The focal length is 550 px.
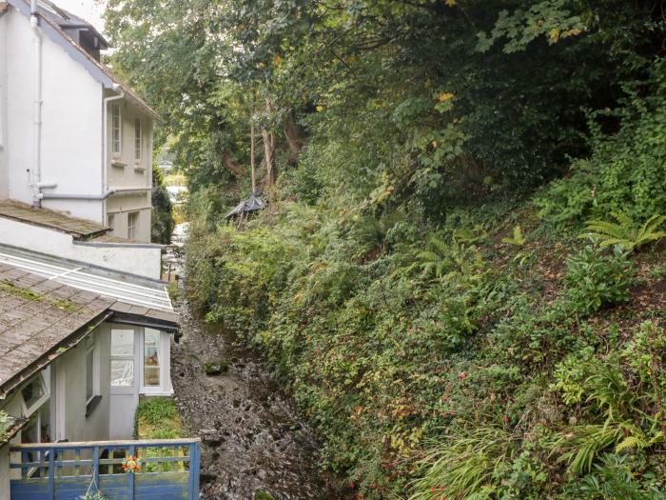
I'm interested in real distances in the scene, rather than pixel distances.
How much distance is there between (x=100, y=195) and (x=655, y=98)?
13.6 metres

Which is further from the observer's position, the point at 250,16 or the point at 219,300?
the point at 219,300

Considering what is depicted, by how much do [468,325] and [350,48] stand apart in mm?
6922

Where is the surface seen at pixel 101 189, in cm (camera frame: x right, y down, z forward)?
(-657, -173, 1553)

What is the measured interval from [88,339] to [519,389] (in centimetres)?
724

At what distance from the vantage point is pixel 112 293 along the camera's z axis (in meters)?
10.5

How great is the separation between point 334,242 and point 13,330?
30.9 feet

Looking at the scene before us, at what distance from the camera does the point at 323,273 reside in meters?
13.8

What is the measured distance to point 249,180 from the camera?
31344mm

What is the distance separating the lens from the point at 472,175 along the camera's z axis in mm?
12867

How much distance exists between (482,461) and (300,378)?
6.94 metres

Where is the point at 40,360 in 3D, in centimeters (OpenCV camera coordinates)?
(-351, 132, 656)

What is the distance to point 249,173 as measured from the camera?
31.5 metres

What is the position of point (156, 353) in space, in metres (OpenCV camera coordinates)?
(-3.62, 2.13, 11.23)

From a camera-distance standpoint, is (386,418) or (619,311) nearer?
(619,311)

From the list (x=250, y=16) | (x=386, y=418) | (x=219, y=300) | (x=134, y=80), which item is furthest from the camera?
(x=134, y=80)

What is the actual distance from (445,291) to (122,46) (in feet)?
72.6

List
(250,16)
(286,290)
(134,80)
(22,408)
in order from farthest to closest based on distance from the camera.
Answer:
(134,80)
(286,290)
(250,16)
(22,408)

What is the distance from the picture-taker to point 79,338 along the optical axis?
7.77m

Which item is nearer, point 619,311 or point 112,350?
point 619,311

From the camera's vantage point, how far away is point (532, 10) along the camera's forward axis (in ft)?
31.3

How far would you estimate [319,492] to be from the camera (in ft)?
32.7

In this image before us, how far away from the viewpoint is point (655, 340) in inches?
253
